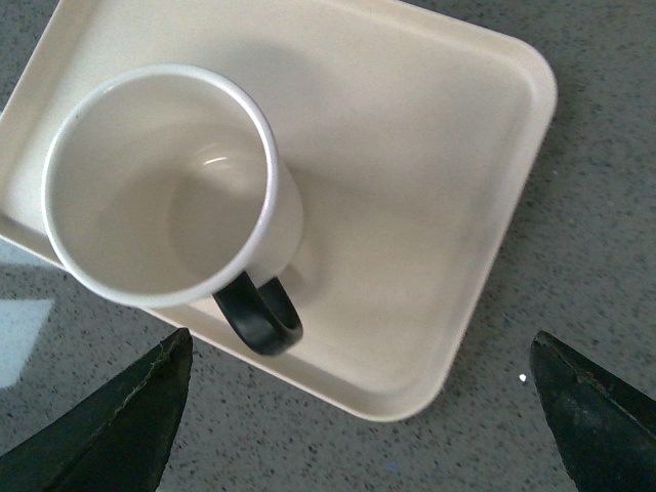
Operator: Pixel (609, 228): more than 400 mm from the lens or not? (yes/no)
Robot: No.
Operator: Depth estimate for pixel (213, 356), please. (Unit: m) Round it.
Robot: ~0.23 m.
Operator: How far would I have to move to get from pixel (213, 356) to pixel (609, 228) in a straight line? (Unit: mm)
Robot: ~228 mm.
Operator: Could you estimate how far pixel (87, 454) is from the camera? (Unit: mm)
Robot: ~62 mm.
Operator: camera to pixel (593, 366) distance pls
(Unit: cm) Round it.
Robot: ~8 cm.
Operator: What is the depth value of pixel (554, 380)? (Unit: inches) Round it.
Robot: ~4 in.
